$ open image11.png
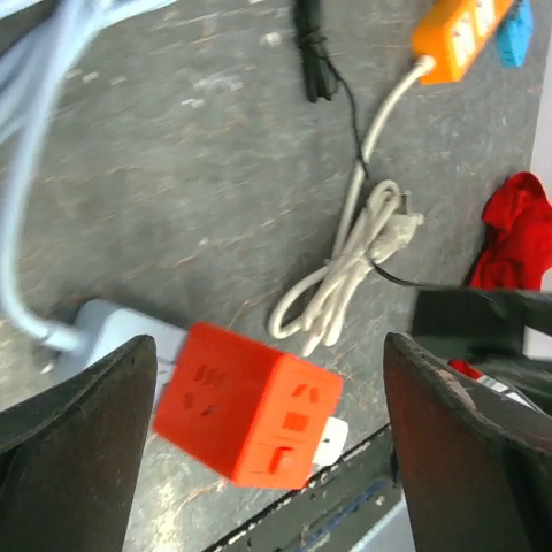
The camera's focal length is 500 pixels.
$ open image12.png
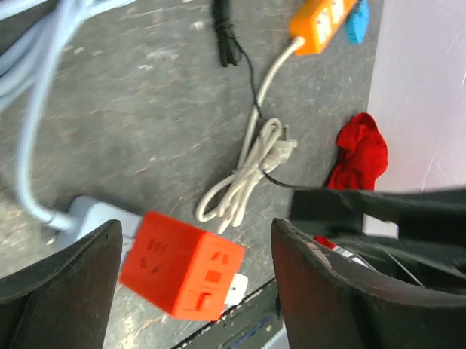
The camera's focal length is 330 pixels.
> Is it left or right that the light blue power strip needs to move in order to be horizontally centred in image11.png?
left
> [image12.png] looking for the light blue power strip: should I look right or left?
right
